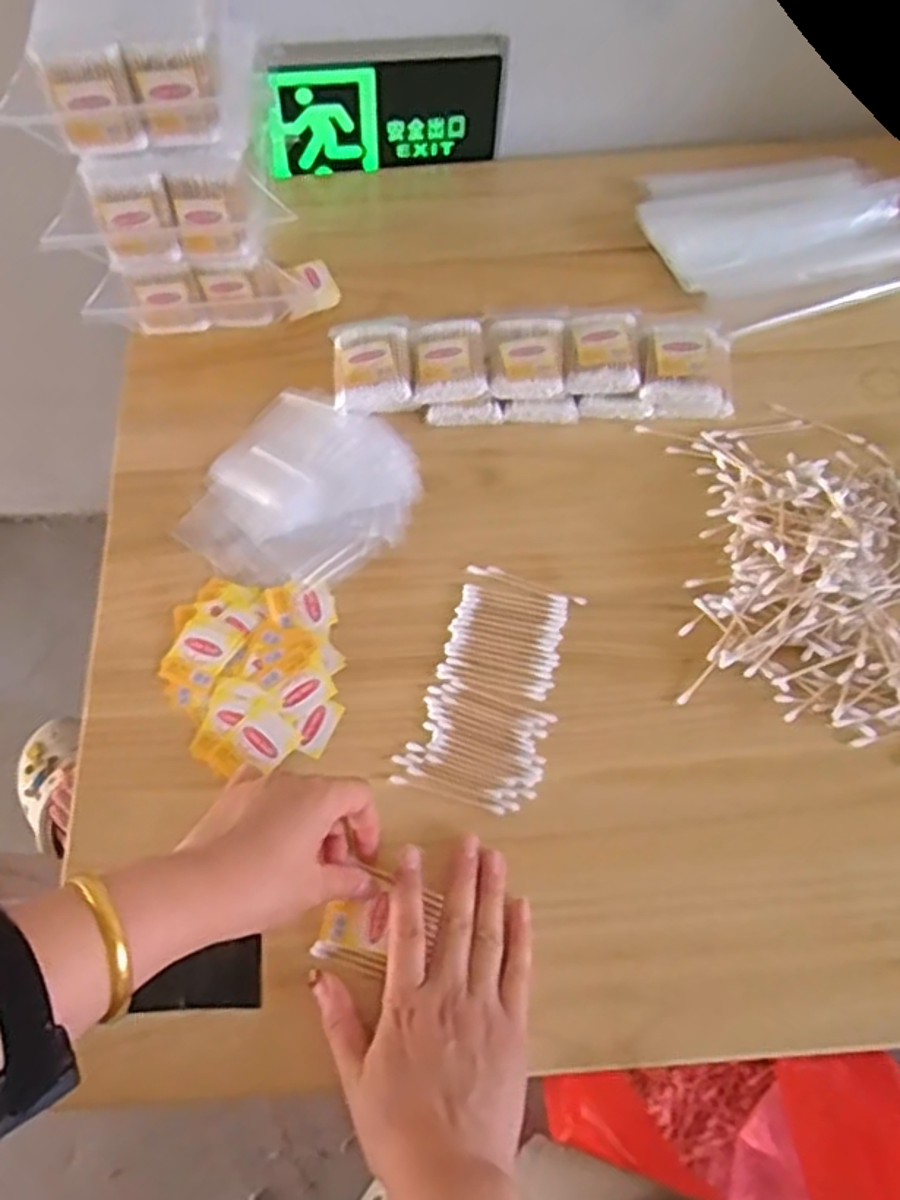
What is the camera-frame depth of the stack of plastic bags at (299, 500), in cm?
63.5
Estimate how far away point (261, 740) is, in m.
0.55
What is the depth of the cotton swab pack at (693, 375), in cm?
66.7
